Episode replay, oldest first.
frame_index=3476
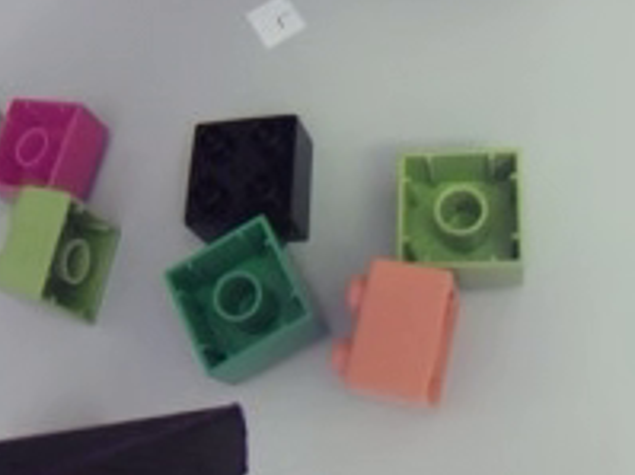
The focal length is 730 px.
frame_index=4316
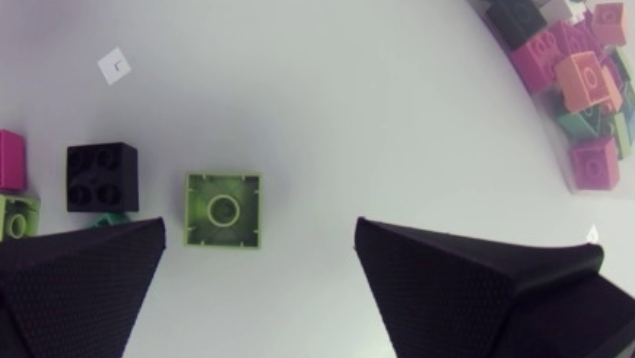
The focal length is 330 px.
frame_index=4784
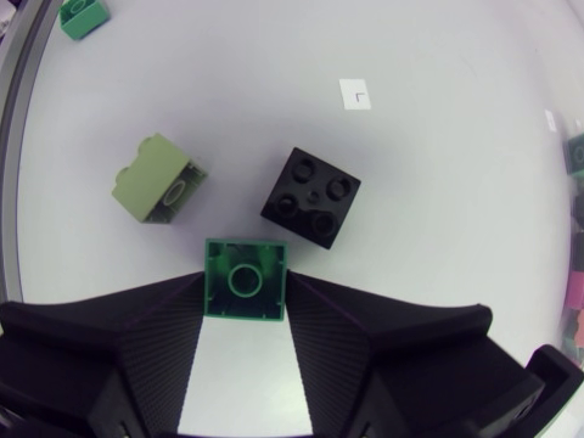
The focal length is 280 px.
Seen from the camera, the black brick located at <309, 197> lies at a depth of 11.0 cm.
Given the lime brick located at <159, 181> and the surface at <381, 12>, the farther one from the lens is the surface at <381, 12>.
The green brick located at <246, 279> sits 9.7 cm from the camera.
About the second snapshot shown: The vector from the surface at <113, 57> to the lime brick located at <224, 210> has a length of 10.7 cm.
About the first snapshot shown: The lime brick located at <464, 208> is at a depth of 19.0 cm.
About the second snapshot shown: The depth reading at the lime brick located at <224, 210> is 13.5 cm.
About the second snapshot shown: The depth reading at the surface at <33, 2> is 13.8 cm.
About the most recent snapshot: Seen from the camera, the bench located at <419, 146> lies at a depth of 13.4 cm.
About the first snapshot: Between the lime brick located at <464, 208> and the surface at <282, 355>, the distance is 6.3 cm.
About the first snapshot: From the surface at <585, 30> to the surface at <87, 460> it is 19.7 cm.
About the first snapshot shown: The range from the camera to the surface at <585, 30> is 21.1 cm.
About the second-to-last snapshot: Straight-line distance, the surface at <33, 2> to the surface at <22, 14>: 1.1 cm.
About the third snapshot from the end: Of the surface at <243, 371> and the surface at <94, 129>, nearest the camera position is the surface at <243, 371>.
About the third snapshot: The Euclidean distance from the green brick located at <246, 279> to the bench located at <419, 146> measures 11.0 cm.
